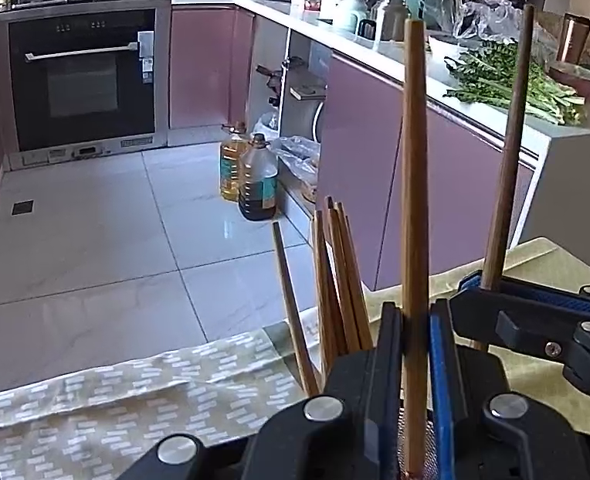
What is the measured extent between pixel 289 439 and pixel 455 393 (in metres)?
0.03

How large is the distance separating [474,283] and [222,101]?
2.40 metres

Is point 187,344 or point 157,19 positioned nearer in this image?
point 187,344

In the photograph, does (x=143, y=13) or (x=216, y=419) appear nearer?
(x=216, y=419)

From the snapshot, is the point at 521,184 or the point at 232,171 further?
the point at 232,171

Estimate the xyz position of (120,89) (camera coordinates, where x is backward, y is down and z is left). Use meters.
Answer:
(-2.141, -0.693, 0.882)

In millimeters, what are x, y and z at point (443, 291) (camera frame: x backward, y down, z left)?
(-468, 54, -150)

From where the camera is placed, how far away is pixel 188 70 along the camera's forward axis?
2231 mm

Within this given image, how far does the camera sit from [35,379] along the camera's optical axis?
3.888 feet

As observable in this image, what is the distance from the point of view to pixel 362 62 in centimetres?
120.7

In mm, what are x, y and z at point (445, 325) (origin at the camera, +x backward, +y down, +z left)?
(-104, 20, -34)

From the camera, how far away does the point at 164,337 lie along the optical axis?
138.3 cm

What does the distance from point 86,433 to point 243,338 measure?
16.8cm

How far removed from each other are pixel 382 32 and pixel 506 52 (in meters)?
0.54

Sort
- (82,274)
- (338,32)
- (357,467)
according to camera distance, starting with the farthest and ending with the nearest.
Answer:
1. (82,274)
2. (338,32)
3. (357,467)

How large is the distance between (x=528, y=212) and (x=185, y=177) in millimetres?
1702

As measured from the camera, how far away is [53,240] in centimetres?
170.5

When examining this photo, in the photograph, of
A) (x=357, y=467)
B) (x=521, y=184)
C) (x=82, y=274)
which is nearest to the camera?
(x=357, y=467)

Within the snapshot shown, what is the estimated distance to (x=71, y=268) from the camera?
1.59 m

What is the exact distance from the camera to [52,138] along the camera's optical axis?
2123 millimetres

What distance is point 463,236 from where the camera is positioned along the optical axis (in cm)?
96.6

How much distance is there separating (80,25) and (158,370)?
2056 millimetres

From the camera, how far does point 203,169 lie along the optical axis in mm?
2253
